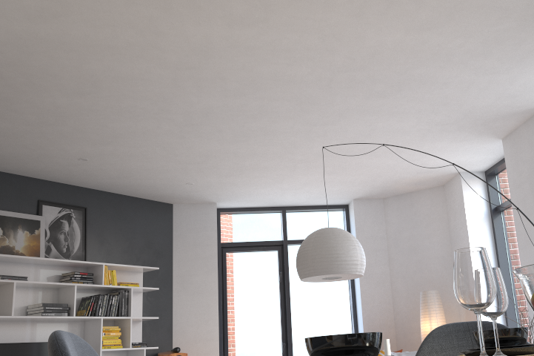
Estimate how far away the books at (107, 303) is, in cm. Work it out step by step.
Opposite edges: (107, 294), (106, 316)
Real size: about 25.5 cm
Size in the image = sqrt((107 - 106)^2 + (316 - 294)^2) = 22 px
Focal length: about 660 px
Distance = focal length * real size / size in the image = 660 * 25.5 / 22 = 765.0 cm
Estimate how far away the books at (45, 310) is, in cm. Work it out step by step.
Opposite edges: (26, 309), (69, 309)
Real size: about 46.3 cm
Size in the image = 69 - 26 = 43 px
Distance = focal length * real size / size in the image = 660 * 46.3 / 43 = 710.7 cm
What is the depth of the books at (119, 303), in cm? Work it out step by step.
Opposite edges: (119, 289), (119, 316)
Real size: about 31.0 cm
Size in the image = 316 - 289 = 27 px
Distance = focal length * real size / size in the image = 660 * 31.0 / 27 = 757.8 cm
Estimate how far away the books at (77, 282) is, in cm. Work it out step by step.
Opposite edges: (60, 282), (93, 282)
Real size: about 36.5 cm
Size in the image = 93 - 60 = 33 px
Distance = focal length * real size / size in the image = 660 * 36.5 / 33 = 730.0 cm
